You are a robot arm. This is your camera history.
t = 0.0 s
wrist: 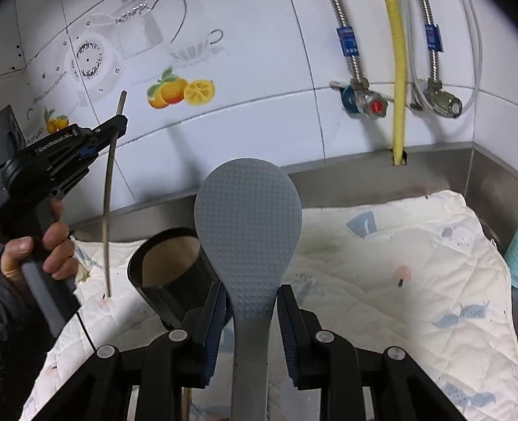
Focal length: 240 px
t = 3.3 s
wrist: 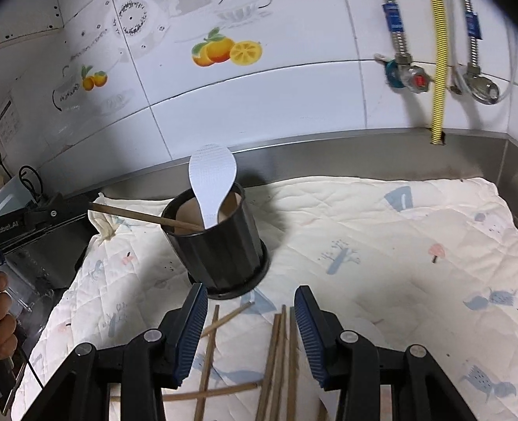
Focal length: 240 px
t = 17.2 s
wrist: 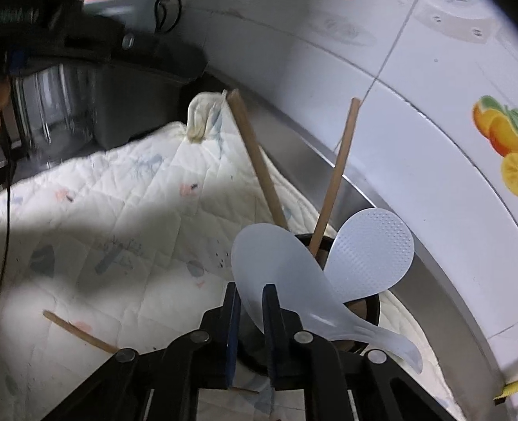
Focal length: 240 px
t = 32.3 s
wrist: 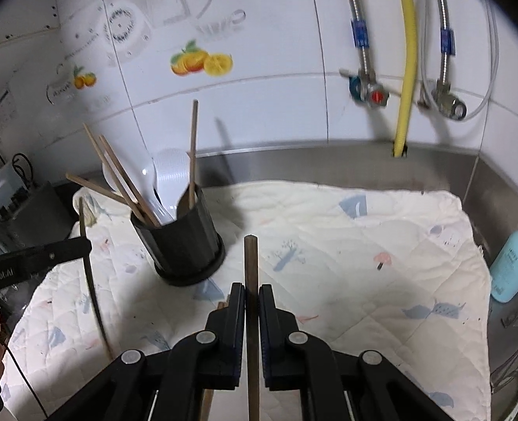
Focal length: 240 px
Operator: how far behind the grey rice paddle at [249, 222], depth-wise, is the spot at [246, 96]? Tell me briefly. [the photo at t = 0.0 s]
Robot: 168 millimeters.
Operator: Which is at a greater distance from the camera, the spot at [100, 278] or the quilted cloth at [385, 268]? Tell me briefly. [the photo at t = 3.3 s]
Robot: The spot at [100, 278] sits farther back.
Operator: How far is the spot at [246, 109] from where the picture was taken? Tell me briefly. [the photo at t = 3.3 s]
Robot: It's roughly 342 millimeters from the lens.
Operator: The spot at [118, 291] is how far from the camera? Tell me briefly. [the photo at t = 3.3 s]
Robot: Maybe 329 millimeters.
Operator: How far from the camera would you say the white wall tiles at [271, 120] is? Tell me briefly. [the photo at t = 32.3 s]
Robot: Depth: 367 millimeters.
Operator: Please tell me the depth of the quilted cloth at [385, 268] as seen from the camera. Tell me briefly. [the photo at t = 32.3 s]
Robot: Looks like 289 millimeters.
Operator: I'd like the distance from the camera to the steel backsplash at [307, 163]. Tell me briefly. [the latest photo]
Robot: The camera is 378 millimeters from the steel backsplash at [307, 163].
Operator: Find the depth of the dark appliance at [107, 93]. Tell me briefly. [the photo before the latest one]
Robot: Depth: 264 millimeters.
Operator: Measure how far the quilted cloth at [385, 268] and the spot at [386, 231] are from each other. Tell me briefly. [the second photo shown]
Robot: That's roughly 63 millimeters.
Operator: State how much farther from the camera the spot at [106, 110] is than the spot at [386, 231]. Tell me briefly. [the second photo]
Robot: About 47 millimeters further away.
